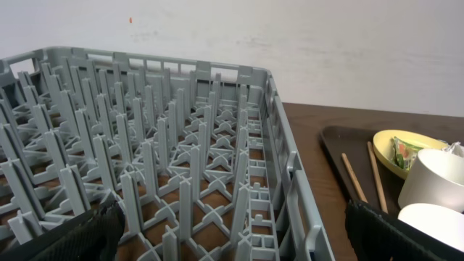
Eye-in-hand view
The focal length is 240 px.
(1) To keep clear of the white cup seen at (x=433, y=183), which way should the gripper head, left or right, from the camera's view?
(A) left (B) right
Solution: (A)
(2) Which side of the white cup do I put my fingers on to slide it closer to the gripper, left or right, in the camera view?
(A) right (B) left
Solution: (A)
